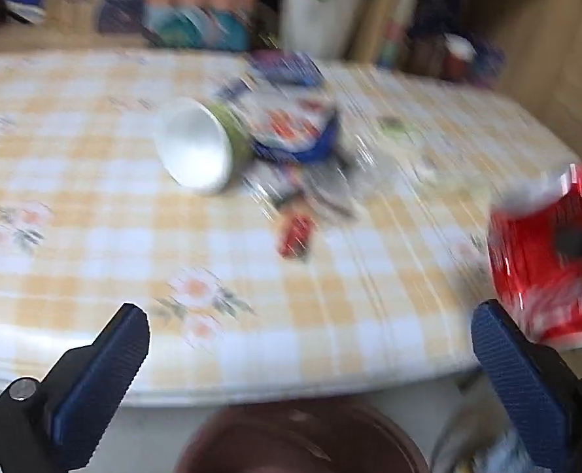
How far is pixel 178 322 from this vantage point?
10.97 inches

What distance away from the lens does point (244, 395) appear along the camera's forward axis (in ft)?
0.90

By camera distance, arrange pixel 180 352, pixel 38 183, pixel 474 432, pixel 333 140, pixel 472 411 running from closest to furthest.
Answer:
pixel 180 352 < pixel 38 183 < pixel 333 140 < pixel 474 432 < pixel 472 411

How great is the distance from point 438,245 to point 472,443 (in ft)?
1.63

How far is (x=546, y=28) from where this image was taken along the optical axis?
0.71m

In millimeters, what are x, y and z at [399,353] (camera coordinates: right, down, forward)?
(85, 94, 302)

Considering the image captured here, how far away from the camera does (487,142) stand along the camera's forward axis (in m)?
0.61

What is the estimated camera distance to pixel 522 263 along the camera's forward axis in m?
0.21

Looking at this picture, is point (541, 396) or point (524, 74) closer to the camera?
point (541, 396)

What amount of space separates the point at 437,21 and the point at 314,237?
2.954ft

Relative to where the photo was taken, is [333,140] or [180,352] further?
[333,140]

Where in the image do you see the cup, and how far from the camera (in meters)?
(198, 153), 0.373 meters

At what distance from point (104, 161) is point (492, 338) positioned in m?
0.40

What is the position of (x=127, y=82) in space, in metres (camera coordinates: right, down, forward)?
(-0.244, -0.220, 0.530)

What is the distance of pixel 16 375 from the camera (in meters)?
0.23

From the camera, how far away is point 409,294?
1.103 ft

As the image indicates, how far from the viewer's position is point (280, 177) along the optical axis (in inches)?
16.55

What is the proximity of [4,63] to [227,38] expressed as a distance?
0.42 metres
